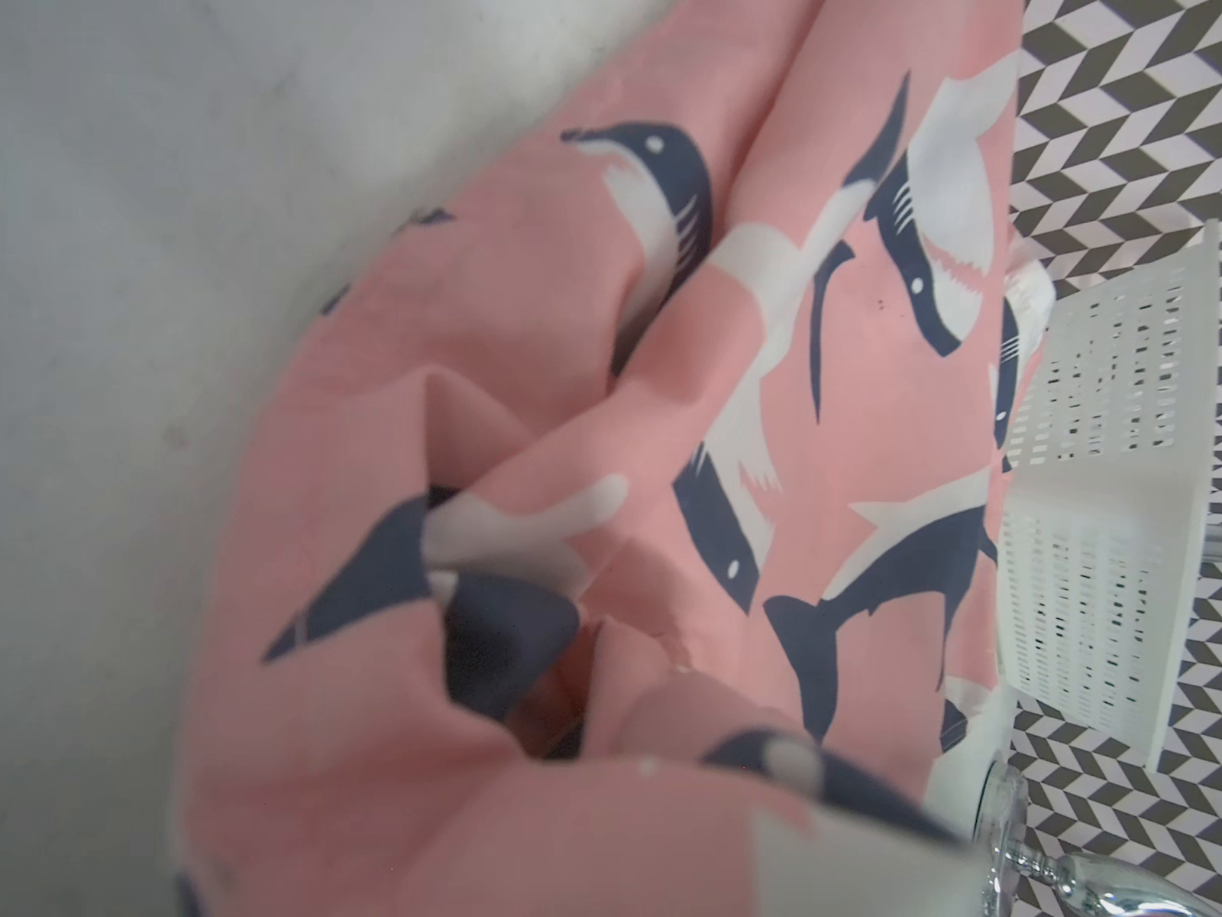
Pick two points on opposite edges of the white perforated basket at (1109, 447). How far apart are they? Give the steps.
Physical span ≈ 35.1 cm
Edge pixels: (1088, 726), (1122, 275)
Apparent span = sqrt((1122 - 1088)^2 + (726 - 275)^2) = 452 px
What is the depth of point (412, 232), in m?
0.08
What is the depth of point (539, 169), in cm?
8.4
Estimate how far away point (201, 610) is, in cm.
6.5
